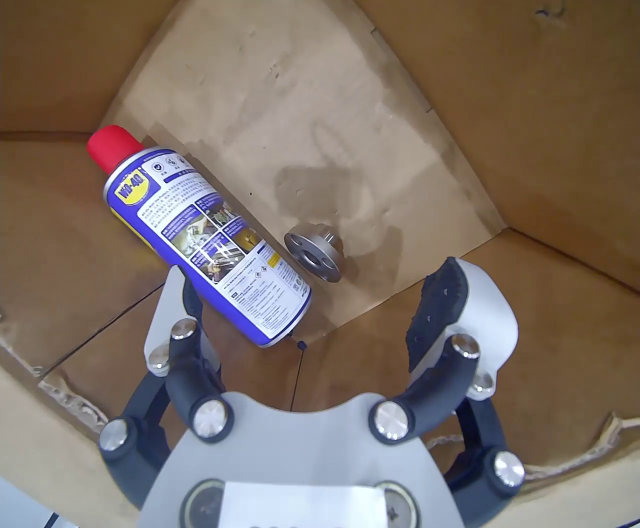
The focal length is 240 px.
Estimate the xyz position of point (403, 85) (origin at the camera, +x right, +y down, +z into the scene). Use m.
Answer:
(0.064, -0.118, 0.156)

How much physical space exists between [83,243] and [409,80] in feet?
0.79

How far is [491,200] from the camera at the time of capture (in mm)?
172

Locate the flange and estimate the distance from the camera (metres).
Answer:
(315, 254), 0.178 metres

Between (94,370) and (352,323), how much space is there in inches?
7.47

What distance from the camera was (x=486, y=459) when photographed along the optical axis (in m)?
0.06

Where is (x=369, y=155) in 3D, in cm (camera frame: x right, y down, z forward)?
(4.4, -7.7, 17.6)

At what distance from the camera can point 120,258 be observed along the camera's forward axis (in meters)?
0.16

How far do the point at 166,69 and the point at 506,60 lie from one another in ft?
0.72

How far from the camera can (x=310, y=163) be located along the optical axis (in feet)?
0.61

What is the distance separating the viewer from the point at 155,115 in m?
0.19

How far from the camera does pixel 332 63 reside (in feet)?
0.52

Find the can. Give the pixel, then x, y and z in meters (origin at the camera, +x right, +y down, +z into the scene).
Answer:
(200, 235), at (-0.072, -0.014, 0.156)

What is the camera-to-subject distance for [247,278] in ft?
0.54

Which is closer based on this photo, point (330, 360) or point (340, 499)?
point (340, 499)

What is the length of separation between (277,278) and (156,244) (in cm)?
8.4

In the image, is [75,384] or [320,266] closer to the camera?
[75,384]

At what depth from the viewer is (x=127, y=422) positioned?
0.213 ft

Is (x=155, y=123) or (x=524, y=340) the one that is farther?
(x=155, y=123)
